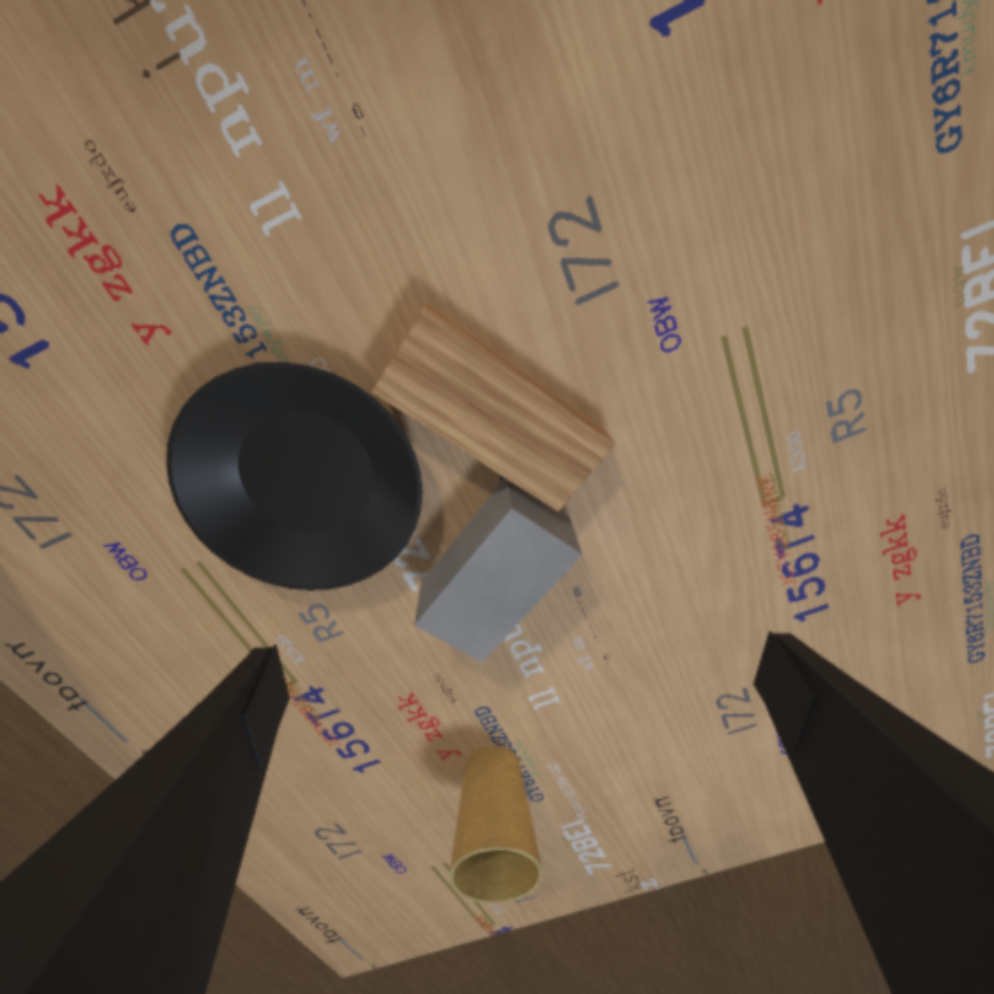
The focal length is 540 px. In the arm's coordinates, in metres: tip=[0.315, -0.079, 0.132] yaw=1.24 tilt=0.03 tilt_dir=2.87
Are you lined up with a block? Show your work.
Block: at (492, 409)
Where the gripper would land: (496, 415)
Error right in the picture ≈ -0.002 m
Error up in the picture ≈ 0.003 m
Picture right, in the arm's axes = (cos(yaw), sin(yaw)) = (cos(1.24), sin(1.24)) = (0.325, 0.946)
Picture up, in the arm's axes = (-sin(yaw), cos(yaw)) = (-0.946, 0.325)
Move = error right × picture right + error up × picture up = -0.002 × (0.325, 0.946) + 0.003 × (-0.946, 0.325) = (-0.003, -0.001) m
Target = tip + move = (0.315, -0.079) + (-0.003, -0.001) = (0.312, -0.080) m
Length of the move = √((-0.003)² + (-0.001)²) = 0.003 m
Lined up (within 0.02 m)? 0.003 < 0.02, so yes
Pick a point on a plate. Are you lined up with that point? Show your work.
Plate: at (293, 476)
Where the gripper would land: (496, 415)
Error right in the picture ≈ -0.123 m
Error up in the picture ≈ -0.044 m
Picture right, in the arm's axes = (cos(yaw), sin(yaw)) = (cos(1.24), sin(1.24)) = (0.325, 0.946)
Picture up, in the arm's axes = (-sin(yaw), cos(yaw)) = (-0.946, 0.325)
Move = error right × picture right + error up × picture up = -0.123 × (0.325, 0.946) + (-0.044) × (-0.946, 0.325) = (0.002, -0.131) m
Target = tip + move = (0.315, -0.079) + (0.002, -0.131) = (0.317, -0.210) m
Length of the move = √(0.002² + (-0.131)²) = 0.131 m
Lined up (within 0.02 m)? 0.131 ≥ 0.02, so no
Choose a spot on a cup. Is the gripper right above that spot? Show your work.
Cup: at (494, 828)
Where the gripper would land: (496, 415)
Error right in the picture ≈ -0.004 m
Error up in the picture ≈ -0.283 m
Picture right, in the arm's axes = (cos(yaw), sin(yaw)) = (cos(1.24), sin(1.24)) = (0.325, 0.946)
Picture up, in the arm's axes = (-sin(yaw), cos(yaw)) = (-0.946, 0.325)
Move = error right × picture right + error up × picture up = -0.004 × (0.325, 0.946) + (-0.283) × (-0.946, 0.325) = (0.266, -0.096) m
Target = tip + move = (0.315, -0.079) + (0.266, -0.096) = (0.581, -0.175) m
Length of the move = √(0.266² + (-0.096)²) = 0.283 m
Lined up (within 0.02 m)? 0.283 ≥ 0.02, so no
